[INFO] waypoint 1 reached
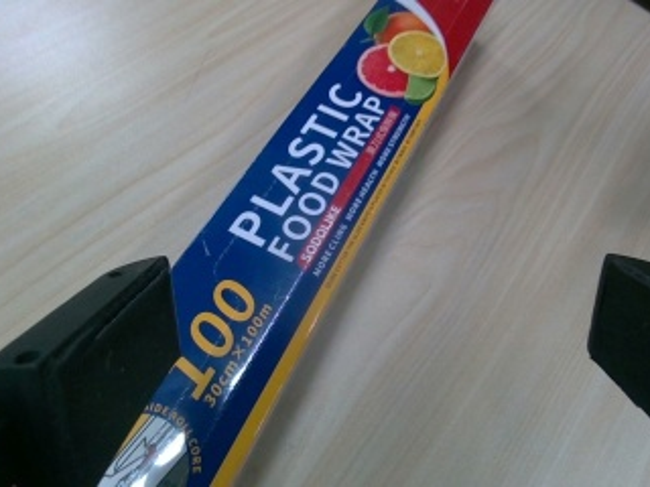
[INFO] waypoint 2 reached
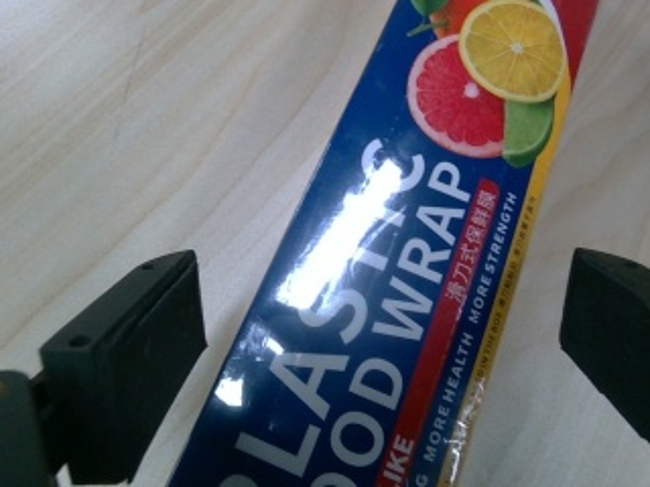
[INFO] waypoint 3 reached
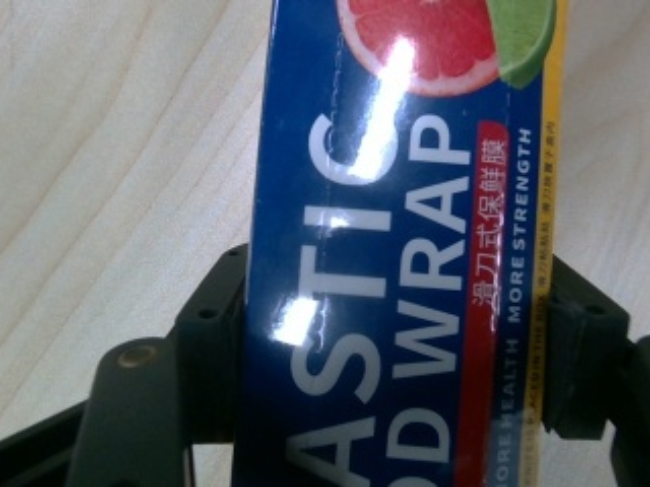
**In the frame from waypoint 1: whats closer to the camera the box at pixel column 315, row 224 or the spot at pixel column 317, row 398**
box at pixel column 315, row 224

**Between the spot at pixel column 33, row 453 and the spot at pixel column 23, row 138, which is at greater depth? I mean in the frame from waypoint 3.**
spot at pixel column 23, row 138

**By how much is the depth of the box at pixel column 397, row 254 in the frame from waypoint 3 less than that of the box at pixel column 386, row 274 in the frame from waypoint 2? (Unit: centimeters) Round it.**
2

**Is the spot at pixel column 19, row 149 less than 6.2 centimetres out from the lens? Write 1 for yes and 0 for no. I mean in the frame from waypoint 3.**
0

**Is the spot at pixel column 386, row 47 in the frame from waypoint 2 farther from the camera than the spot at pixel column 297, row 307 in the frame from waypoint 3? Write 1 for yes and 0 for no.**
1

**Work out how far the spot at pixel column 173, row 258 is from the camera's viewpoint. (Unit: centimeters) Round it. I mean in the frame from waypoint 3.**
12

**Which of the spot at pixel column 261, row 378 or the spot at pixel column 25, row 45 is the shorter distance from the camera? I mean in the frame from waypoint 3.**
spot at pixel column 261, row 378

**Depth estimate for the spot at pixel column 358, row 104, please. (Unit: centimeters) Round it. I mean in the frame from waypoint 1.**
18

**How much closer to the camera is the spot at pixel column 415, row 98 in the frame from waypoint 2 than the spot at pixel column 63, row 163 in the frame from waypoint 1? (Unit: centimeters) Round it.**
11

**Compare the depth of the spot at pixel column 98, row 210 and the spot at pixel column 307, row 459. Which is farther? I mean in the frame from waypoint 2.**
spot at pixel column 98, row 210

